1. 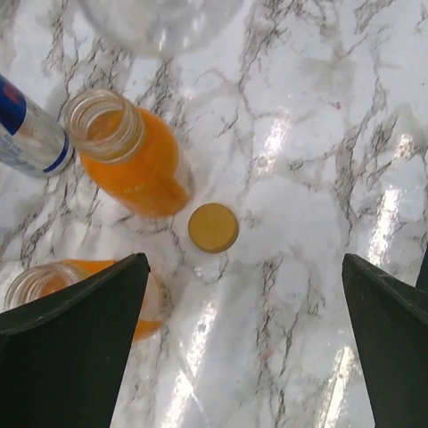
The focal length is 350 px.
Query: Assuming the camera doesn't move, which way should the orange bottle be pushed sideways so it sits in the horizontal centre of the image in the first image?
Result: right
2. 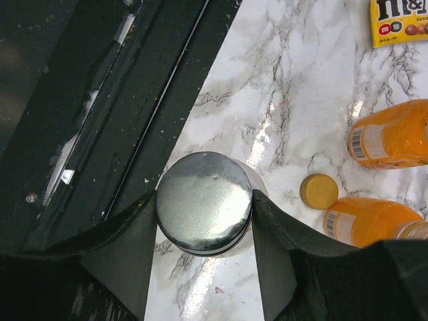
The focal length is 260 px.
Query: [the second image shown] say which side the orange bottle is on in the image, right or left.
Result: right
